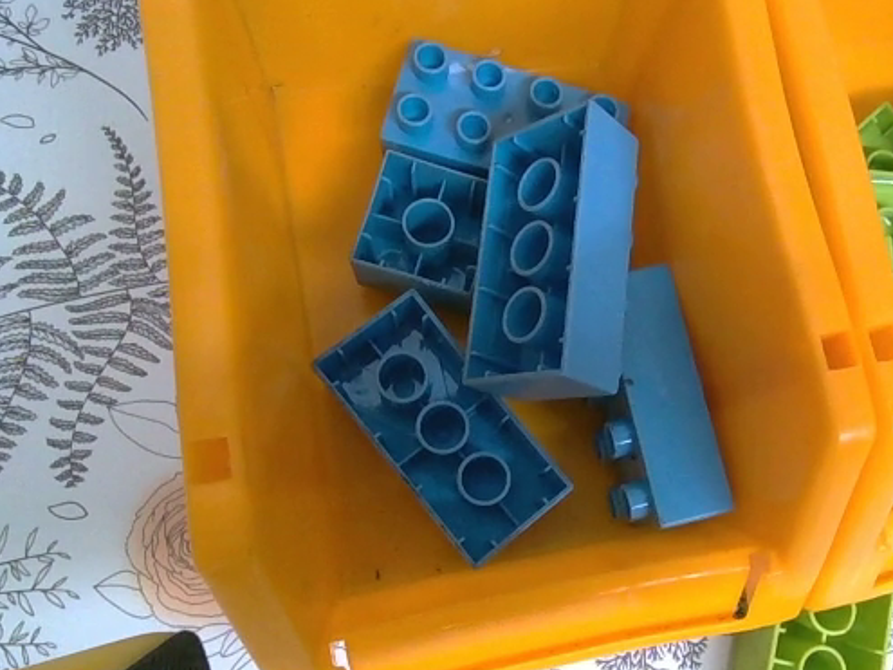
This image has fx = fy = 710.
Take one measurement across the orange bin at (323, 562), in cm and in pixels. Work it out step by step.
Real span ≈ 12.3 cm
Edges: (178, 353), (857, 289)
Span in the image = sqrt((857 - 178)^2 + (353 - 289)^2) = 682 px
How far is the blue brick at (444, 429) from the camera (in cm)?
17.3
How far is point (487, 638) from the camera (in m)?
0.15
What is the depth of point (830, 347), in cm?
13.2
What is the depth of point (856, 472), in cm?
13.5
